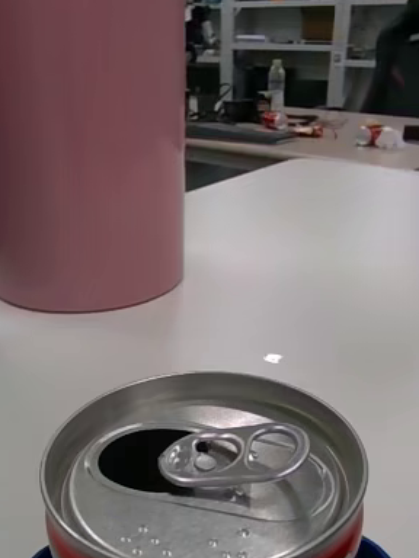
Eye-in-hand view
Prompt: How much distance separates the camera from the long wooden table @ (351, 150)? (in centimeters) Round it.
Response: That's 162 cm.

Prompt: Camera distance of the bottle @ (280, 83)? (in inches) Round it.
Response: About 96 in from the camera.

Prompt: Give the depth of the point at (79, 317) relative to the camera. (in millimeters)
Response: Maybe 385 mm.

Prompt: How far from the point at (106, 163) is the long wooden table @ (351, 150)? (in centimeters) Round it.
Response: Straight line: 137 cm.

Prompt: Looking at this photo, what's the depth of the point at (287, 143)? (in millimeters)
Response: Its depth is about 1715 mm.

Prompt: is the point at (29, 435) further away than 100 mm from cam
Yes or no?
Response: Yes.

